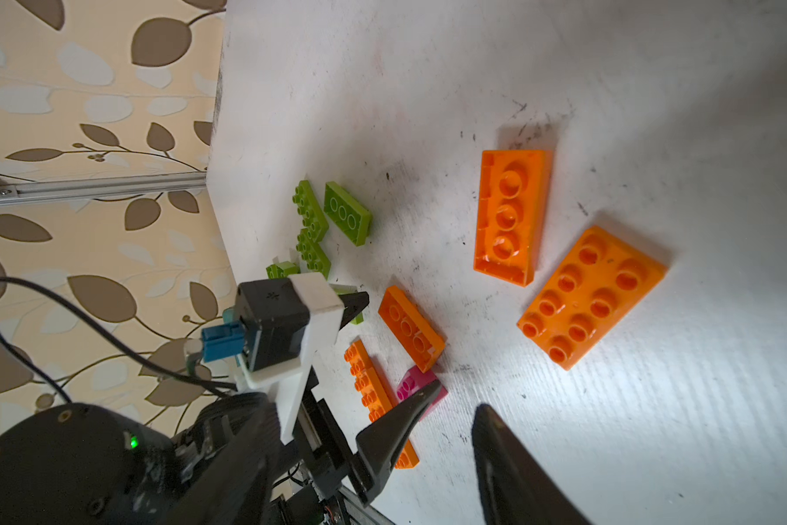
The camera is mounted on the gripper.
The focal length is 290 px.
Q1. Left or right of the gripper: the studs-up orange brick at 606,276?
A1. Right.

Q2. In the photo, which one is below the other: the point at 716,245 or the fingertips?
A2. The fingertips.

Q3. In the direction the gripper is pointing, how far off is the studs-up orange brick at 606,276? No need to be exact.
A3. 5 centimetres.

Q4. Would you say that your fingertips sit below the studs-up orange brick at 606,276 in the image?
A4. Yes.

